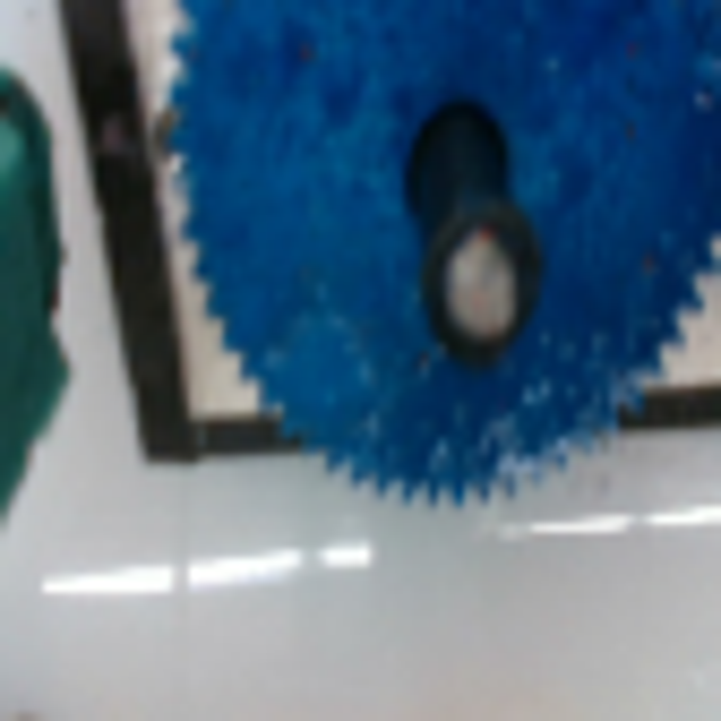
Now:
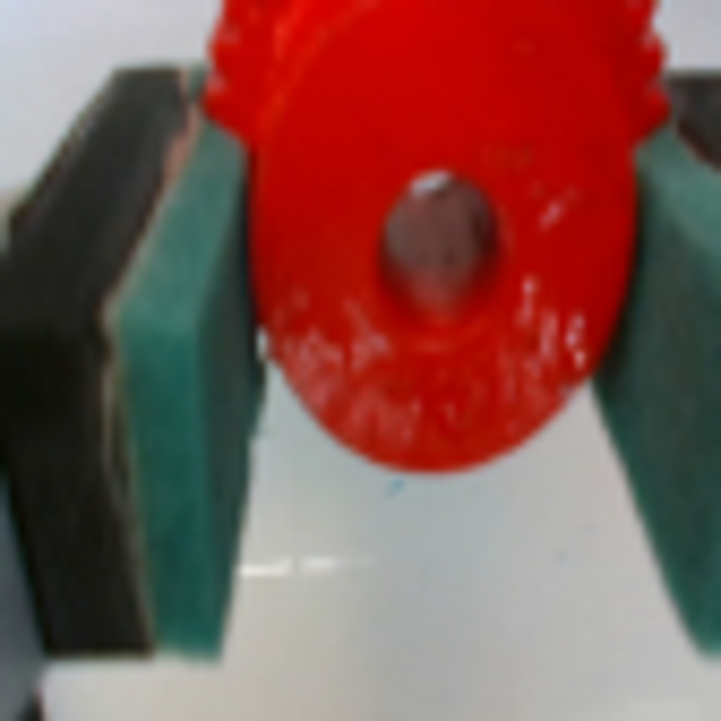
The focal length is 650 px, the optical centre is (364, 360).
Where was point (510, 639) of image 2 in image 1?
[503, 584]
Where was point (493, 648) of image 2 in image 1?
[484, 592]
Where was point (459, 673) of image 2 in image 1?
[445, 619]
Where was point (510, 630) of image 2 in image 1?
[504, 574]
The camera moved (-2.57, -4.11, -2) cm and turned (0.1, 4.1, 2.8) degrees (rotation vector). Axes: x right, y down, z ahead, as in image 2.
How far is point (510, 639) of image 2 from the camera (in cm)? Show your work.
In image 1: (503, 584)
Lens distortion: too large to triangulate
Depth by eye ≈ 30.8 cm
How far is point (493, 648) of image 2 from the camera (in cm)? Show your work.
In image 1: (484, 592)
Lens distortion: too large to triangulate
Depth by eye ≈ 30.9 cm
